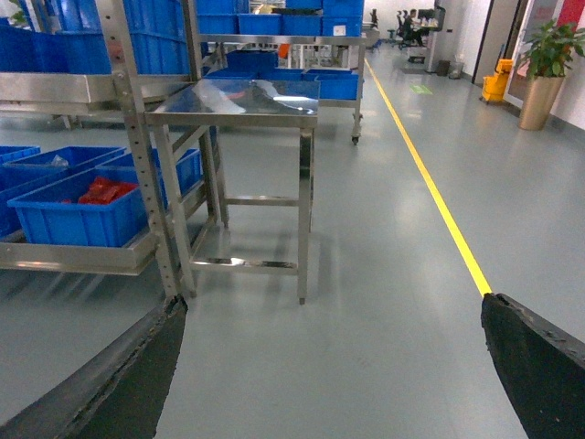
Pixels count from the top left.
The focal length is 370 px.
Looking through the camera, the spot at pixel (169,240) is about 138.8 cm away.
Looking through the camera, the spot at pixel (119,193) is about 151.5 cm away.
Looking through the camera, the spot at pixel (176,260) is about 149.1 cm away.
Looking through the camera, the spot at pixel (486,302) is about 10.3 cm away.
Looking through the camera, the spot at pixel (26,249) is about 125.0 cm away.
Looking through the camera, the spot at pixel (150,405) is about 8.2 cm away.
